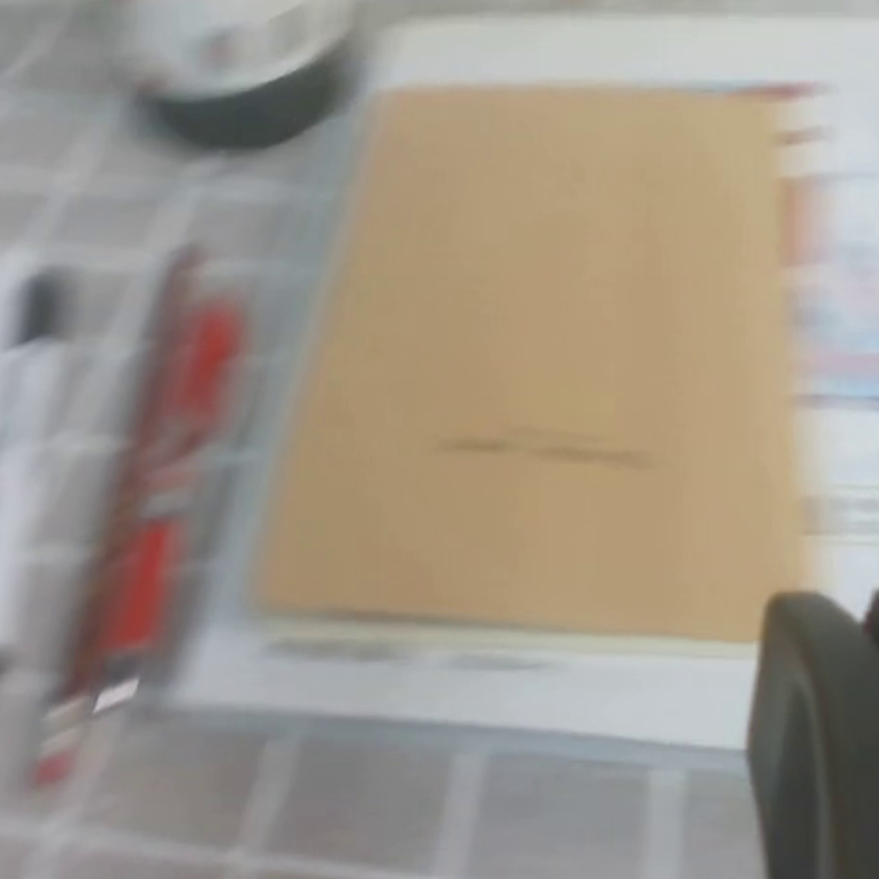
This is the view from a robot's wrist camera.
Question: Confirm or deny: the brown notebook near (542, 437) is wider than 0.06 m.
Answer: Yes

Question: Range to the brown notebook near (542, 437) (metres)?
Answer: 0.317 m

